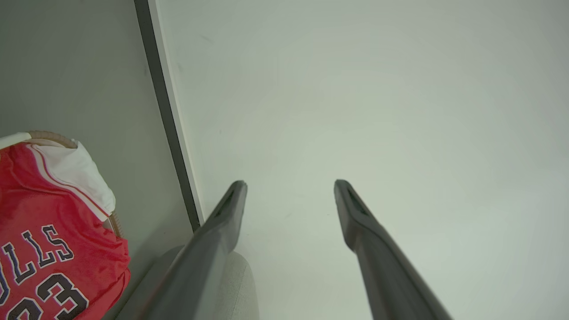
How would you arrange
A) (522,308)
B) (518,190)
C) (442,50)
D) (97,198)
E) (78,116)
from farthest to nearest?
1. (522,308)
2. (518,190)
3. (442,50)
4. (78,116)
5. (97,198)

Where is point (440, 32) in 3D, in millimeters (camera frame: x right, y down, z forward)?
(412, -364, 557)

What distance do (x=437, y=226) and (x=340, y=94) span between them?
0.671 m

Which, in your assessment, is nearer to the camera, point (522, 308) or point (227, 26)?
point (227, 26)

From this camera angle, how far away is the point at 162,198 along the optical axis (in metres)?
0.766

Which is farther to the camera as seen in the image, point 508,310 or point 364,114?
point 508,310

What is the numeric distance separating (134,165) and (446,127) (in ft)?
3.174

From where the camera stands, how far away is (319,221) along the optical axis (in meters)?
0.909

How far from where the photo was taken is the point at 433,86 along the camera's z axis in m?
0.623

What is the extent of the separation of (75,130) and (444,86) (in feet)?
3.114

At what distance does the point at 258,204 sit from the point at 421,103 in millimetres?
672

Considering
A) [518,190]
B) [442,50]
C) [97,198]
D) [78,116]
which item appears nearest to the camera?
[97,198]

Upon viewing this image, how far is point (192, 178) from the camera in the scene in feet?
2.773

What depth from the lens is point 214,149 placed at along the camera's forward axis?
78.7cm

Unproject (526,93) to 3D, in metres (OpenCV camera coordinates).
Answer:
(0.711, -0.226, 0.602)

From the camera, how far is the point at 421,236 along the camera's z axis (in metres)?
0.899

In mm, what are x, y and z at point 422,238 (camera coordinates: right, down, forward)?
(575, 290, 901)

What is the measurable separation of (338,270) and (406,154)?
650mm

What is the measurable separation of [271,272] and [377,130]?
85.3 cm

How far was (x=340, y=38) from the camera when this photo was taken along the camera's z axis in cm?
58.6

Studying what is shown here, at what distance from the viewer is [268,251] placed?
1029 mm

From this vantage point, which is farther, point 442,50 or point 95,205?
point 442,50

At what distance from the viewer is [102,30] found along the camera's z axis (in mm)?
493
